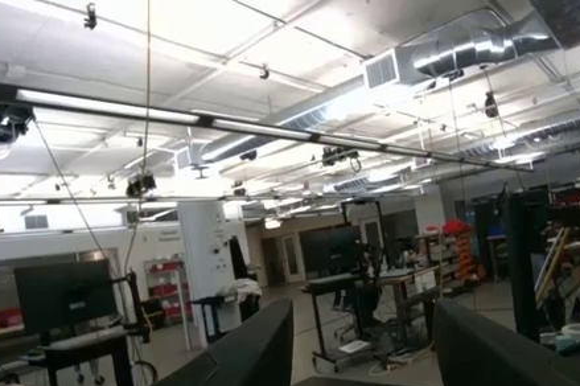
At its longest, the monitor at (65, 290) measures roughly 1.8 ft.
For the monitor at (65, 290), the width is 1.3 ft.
